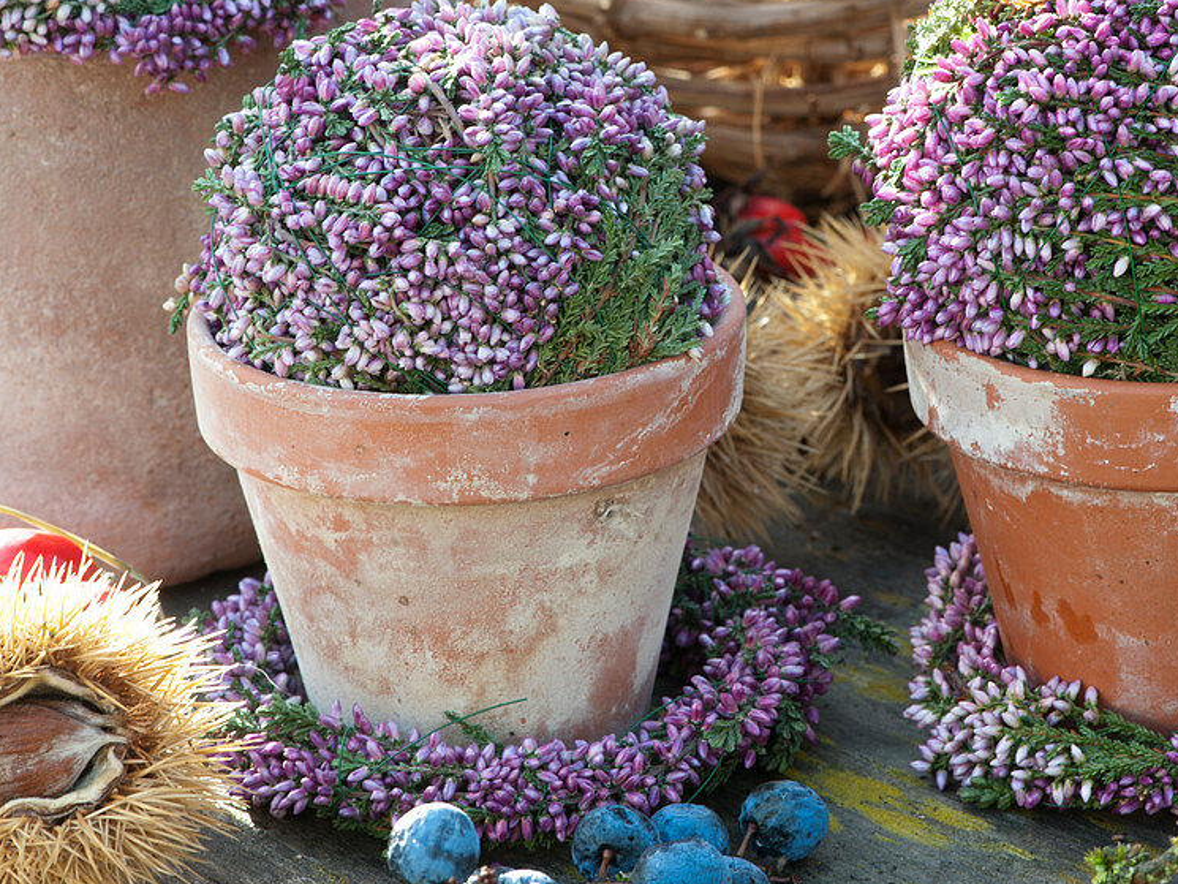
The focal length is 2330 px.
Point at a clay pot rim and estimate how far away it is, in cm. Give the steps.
Location: (479, 427)
Endpoints: (203, 434), (734, 411)
Span in the image = sqrt((734 - 203)^2 + (434 - 411)^2) = 531 px
True span: about 8.5 cm
Distance = focal length * true span / span in the image = 2330 * 8.5 / 531 = 37.3 cm
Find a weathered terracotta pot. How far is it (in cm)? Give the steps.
Location: (475, 530)
Endpoints: (256, 525), (683, 536)
Span in the image = sqrt((683 - 256)^2 + (536 - 525)^2) = 427 px
True span: about 7.0 cm
Distance = focal length * true span / span in the image = 2330 * 7.0 / 427 = 38.2 cm
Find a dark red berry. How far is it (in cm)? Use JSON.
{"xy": [30, 554], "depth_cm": 41.4}
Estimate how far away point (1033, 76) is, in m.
0.373
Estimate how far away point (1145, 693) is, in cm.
39.6
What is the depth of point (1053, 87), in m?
0.373
